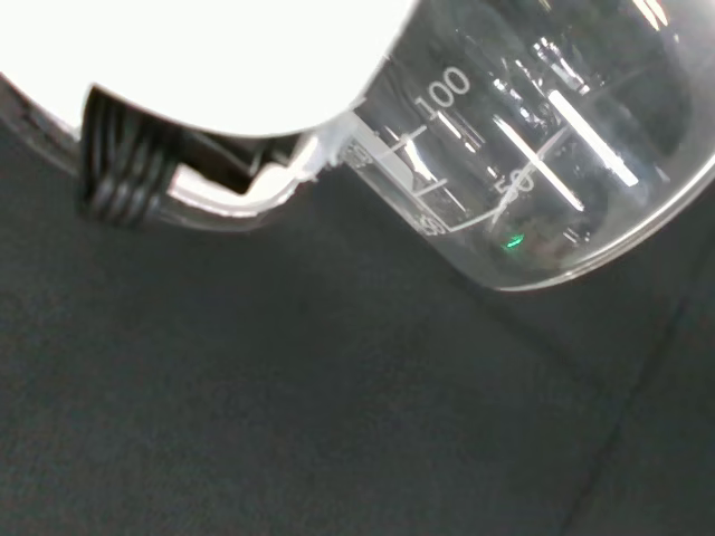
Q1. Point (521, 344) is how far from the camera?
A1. Around 0.304 m.

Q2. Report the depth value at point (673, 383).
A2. Roughly 0.335 m.

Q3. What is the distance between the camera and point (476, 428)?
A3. Close to 0.298 m.

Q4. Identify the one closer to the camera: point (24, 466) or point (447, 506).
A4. It looks like point (24, 466) is nearer.

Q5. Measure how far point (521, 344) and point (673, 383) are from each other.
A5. Best guess: 0.089 m.

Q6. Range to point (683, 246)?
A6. It's roughly 0.333 m from the lens.

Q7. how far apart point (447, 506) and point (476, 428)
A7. Roughly 0.035 m.

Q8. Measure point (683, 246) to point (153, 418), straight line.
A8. That's roughly 0.254 m.

